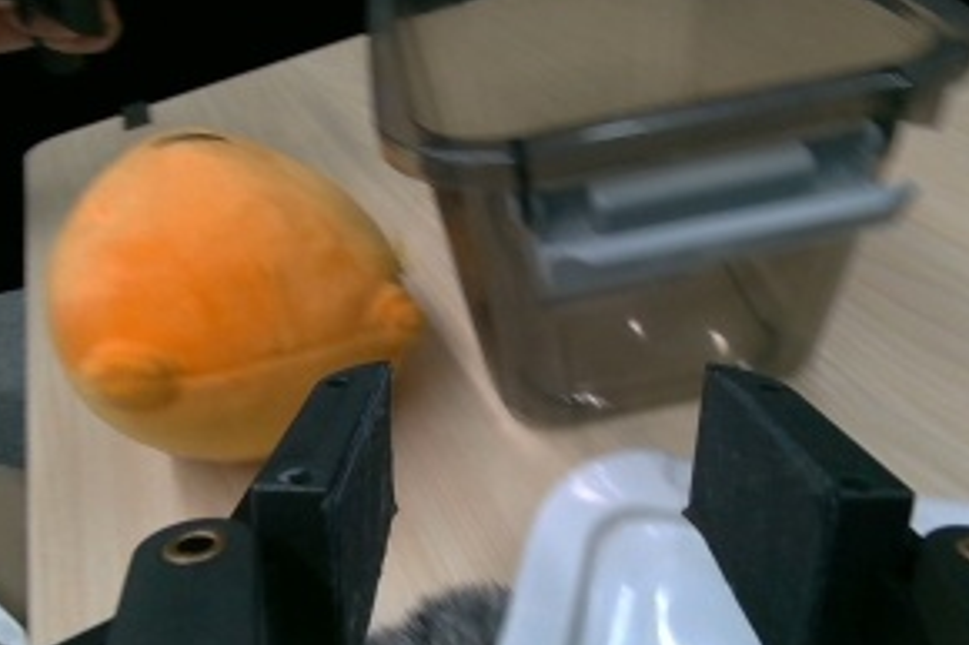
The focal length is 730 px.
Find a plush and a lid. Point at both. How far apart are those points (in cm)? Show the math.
Plush: at (225, 292), depth ≈ 22.6 cm
Lid: at (556, 68), depth ≈ 38.0 cm
Difference across the image ≈ 18.0 cm
Depth difference = 38.0 - 22.6 = 15.4 cm
Distance = √(difference across the image² + depth difference²) = √(18.0² + 15.4²) = 23.7 cm
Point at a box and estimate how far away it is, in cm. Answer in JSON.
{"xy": [606, 235], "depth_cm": 19.0}
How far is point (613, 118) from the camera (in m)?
0.180
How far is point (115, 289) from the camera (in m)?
0.224
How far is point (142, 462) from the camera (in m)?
0.302
